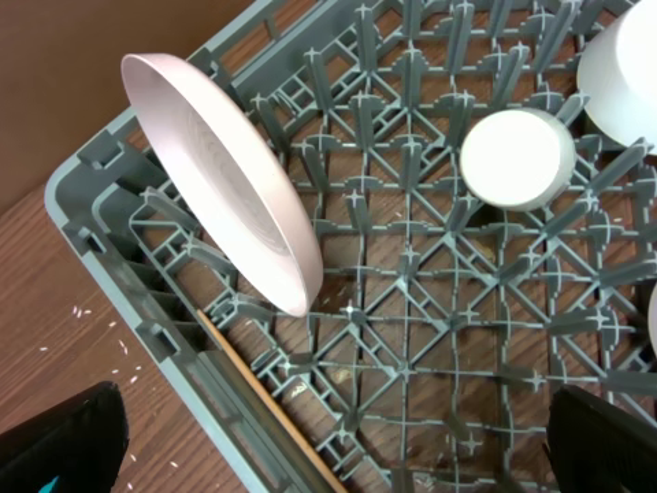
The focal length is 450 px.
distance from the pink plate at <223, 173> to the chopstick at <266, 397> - 173 mm
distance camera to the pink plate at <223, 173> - 312 mm
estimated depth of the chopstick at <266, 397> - 344 mm
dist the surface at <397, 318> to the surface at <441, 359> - 46 mm
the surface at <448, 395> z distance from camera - 342 mm
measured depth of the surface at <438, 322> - 349 mm
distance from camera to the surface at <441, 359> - 347 mm
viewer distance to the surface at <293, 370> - 337 mm
